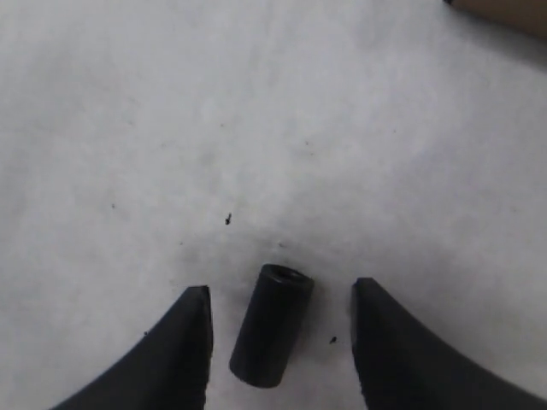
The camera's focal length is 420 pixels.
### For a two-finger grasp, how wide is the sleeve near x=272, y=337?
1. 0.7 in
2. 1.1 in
1

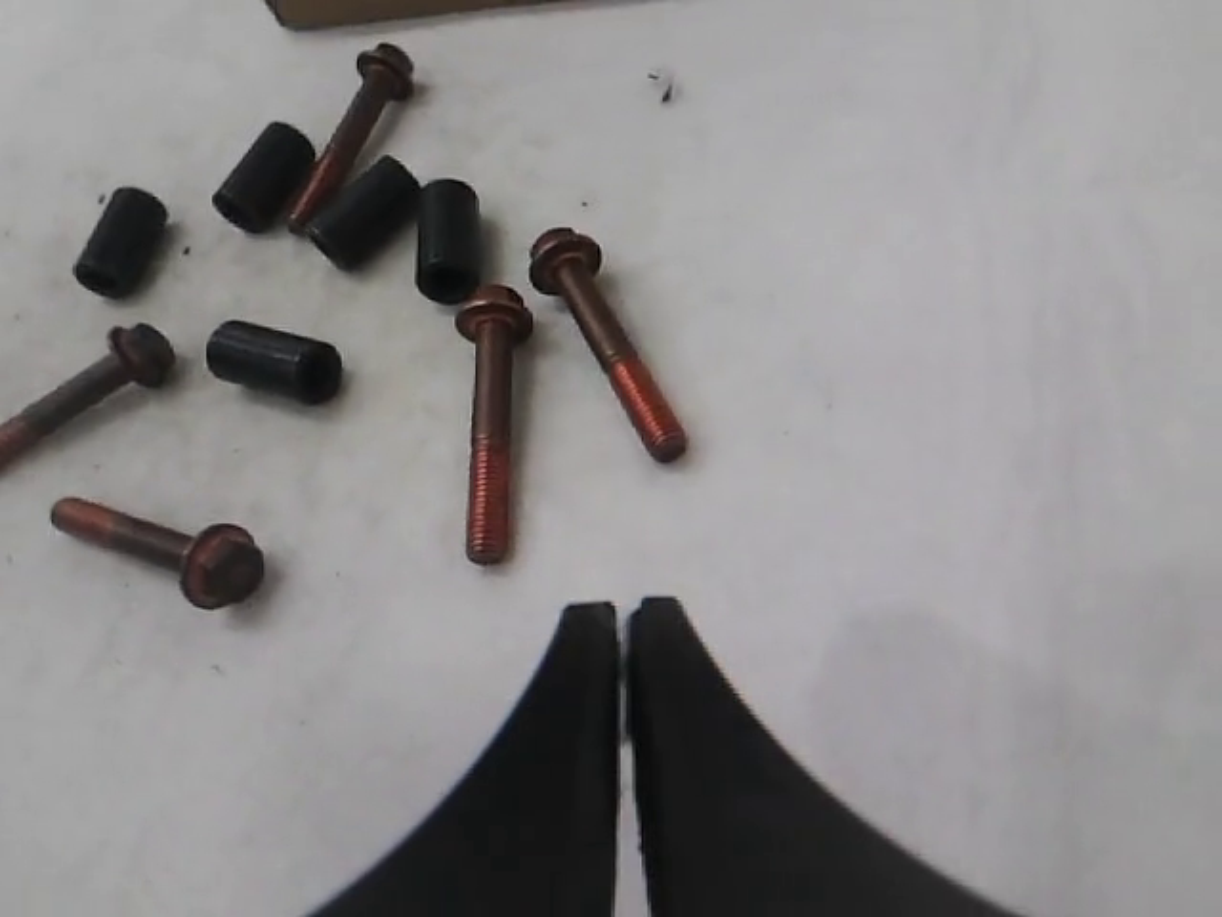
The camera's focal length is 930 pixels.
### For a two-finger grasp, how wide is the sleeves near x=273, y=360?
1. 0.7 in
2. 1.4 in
1

